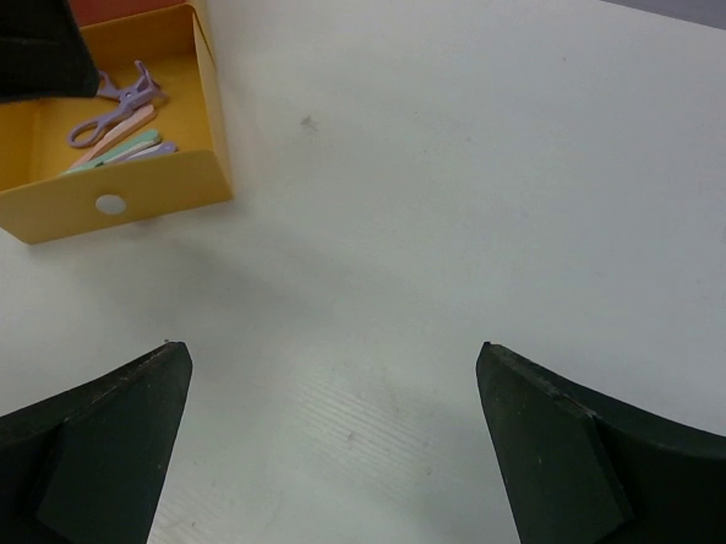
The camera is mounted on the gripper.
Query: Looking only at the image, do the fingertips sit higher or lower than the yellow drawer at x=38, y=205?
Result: Lower
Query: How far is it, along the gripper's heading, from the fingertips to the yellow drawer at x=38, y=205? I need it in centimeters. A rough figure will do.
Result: 20 cm
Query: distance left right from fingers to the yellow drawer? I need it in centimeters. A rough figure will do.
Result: Left 22 cm
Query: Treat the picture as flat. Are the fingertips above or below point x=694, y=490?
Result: Above
